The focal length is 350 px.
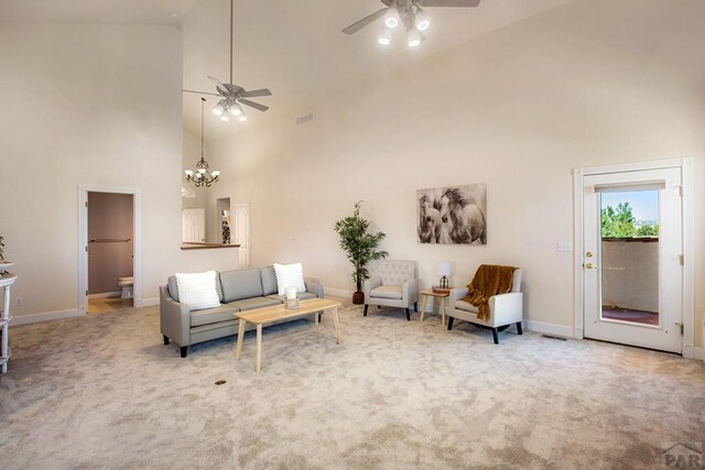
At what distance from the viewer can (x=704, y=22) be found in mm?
3457

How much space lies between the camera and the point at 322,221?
744cm

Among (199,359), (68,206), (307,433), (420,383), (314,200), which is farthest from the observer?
(314,200)

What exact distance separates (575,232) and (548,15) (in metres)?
2.76

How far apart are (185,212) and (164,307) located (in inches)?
320

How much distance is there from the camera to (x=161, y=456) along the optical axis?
206cm

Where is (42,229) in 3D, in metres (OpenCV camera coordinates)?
(-4.65, -0.08, 5.19)

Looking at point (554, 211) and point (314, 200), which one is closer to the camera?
point (554, 211)

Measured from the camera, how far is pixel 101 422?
243 centimetres

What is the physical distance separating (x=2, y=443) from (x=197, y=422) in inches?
45.1

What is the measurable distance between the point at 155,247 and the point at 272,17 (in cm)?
436

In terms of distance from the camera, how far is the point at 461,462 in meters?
2.00

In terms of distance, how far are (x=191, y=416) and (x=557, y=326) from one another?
4267 millimetres

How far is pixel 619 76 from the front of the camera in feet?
12.9

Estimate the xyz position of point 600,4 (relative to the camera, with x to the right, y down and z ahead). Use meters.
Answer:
(2.85, -2.64, 3.98)

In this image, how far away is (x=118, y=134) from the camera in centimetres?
591

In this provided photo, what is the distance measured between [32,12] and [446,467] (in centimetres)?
741

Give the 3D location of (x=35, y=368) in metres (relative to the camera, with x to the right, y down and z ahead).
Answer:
(-3.09, 1.30, 3.38)

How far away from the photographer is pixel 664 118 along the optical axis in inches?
146

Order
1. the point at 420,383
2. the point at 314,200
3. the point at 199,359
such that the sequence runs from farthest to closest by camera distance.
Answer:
the point at 314,200
the point at 199,359
the point at 420,383

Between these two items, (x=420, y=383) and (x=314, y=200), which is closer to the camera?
(x=420, y=383)

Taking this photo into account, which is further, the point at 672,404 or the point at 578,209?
the point at 578,209

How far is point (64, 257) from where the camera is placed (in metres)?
5.37
